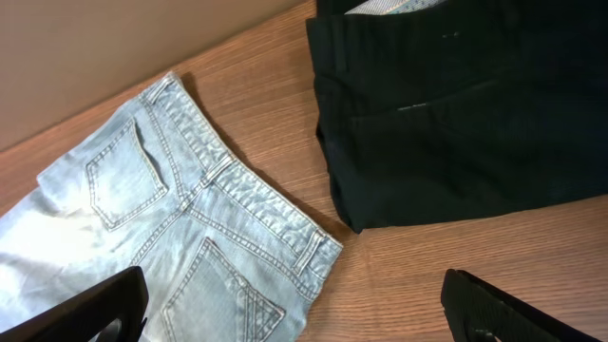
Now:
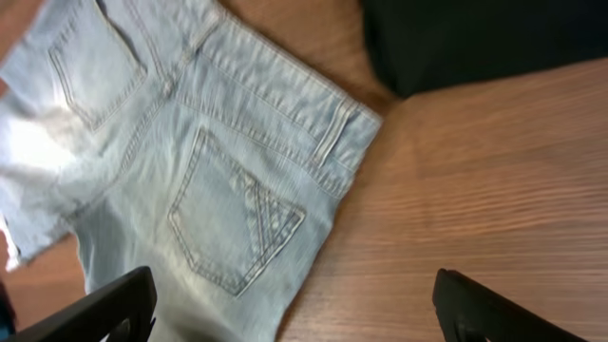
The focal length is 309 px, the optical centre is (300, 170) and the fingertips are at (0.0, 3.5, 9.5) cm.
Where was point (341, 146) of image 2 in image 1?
[315, 261]
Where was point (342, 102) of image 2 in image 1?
[316, 230]
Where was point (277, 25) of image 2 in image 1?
[271, 170]
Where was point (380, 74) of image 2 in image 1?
[341, 214]
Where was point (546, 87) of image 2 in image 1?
[446, 231]
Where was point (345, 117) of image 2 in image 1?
[318, 240]
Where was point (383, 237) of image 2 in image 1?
[345, 335]
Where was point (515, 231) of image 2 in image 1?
[439, 332]
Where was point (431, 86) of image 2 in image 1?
[373, 228]
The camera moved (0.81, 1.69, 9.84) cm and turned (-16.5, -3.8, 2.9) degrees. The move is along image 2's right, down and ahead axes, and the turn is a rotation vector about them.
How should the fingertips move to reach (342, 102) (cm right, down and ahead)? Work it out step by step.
Match in image 1: (316, 230)
Lens distortion: small
Corrected for the turn = (316, 230) rotated by (16.5, 3.8, -2.9) degrees = (337, 139)
Shift in y = 139 - 102 = 37 px
Pixels from centre = 139 - 170 = -31 px
Depth = (focal length * move down - pixels from centre * move ahead) / shift = (309 * 1.69 - (-31) * 9.84) / 37 = (522.21 - (-305.04)) / 37 = 827.25 / 37 = 22.4 cm
Right of the camera = (x - centre x) * depth / focal length = (342 - 300) * 22.4 / 309 = 3.0 cm
Down from the camera = (y - centre y) * depth / focal length = (102 - 170) * 22.4 / 309 = -4.9 cm
Offset = (right, down, depth) - fingertips = (3.0, -4.9, 22.4) - (0.0, 3.5, 9.5) = (3.0, -8.4, 12.9) cm
Between the fingers? no
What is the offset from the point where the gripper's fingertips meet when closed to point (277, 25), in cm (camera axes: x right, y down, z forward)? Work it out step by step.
Match in image 1: (271, 170)
Lens distortion: small
Corrected for the turn = (271, 170) rotated by (16.5, 3.8, -2.9) degrees = (289, 80)
Shift in y = 80 - 25 = 55 px
Pixels from centre = 80 - 170 = -90 px
Depth = (focal length * move down - pixels from centre * move ahead) / shift = (309 * 1.69 - (-90) * 9.84) / 55 = (522.21 - (-885.6)) / 55 = 1407.81 / 55 = 25.6 cm
Right of the camera = (x - centre x) * depth / focal length = (277 - 300) * 25.6 / 309 = -1.9 cm
Down from the camera = (y - centre y) * depth / focal length = (25 - 170) * 25.6 / 309 = -12.0 cm
Offset = (right, down, depth) - fingertips = (-1.9, -12.0, 25.6) - (0.0, 3.5, 9.5) = (-1.9, -15.5, 16.1) cm
Between the fingers? no
